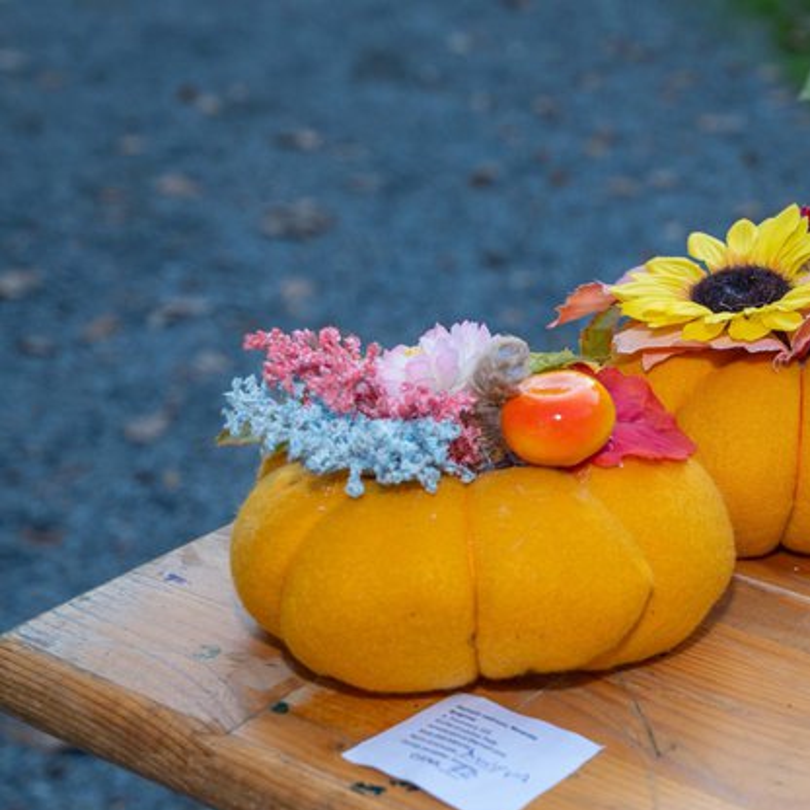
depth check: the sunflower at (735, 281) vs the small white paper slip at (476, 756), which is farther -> That would be the sunflower.
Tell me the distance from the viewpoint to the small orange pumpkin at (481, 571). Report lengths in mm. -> The depth is 737mm.
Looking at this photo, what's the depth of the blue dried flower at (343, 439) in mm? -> The camera is 750mm from the blue dried flower at (343, 439).
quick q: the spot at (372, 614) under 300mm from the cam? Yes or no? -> No.
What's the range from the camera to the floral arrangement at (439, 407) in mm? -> Roughly 755mm.
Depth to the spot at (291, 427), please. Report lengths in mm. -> Close to 765mm.
